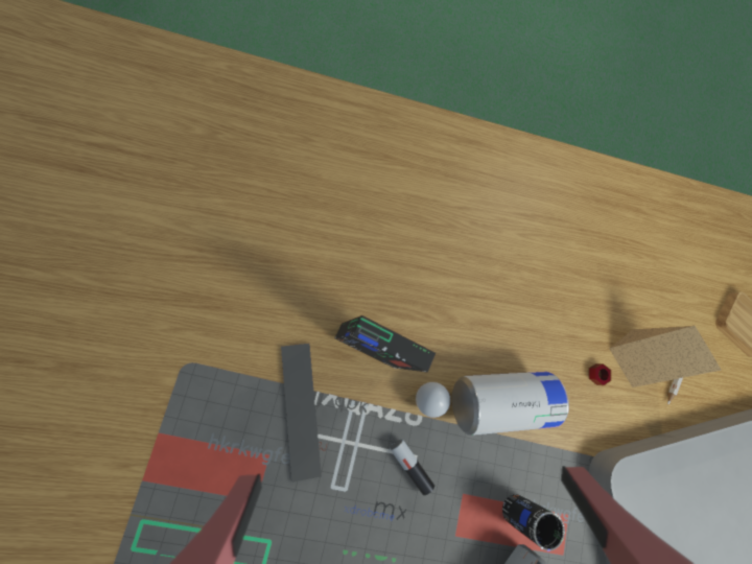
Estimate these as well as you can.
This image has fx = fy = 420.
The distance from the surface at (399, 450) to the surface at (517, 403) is 143 mm.
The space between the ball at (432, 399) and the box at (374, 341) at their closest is 36 mm.
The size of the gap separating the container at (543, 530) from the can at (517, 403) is 82 mm.
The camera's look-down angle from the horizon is 73°.
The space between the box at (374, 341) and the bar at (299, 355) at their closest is 29 mm.
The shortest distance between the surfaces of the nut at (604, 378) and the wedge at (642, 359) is 25 mm.
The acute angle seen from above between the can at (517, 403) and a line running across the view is 2°.
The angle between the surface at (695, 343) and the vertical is 30°.
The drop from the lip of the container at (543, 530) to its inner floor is 61 mm.
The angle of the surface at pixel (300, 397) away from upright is 90°.
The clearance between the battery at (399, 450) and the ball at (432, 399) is 38 mm.
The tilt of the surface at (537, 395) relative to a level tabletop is 17°.
